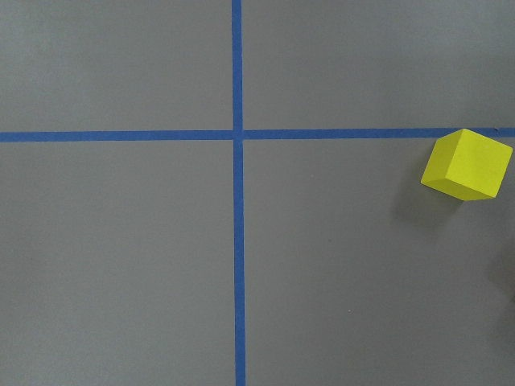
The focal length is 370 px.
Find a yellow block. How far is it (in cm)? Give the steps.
Location: (467, 164)
Endpoints: (432, 151), (502, 179)
Apparent size = sqrt((502 - 432)^2 + (179 - 151)^2) = 75 px
Real size: about 6.8 cm
Distance = focal length * real size / apparent size = 370 * 6.8 / 75 = 33.5 cm
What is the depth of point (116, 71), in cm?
38.1
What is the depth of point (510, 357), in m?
0.38
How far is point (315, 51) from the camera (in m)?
0.39
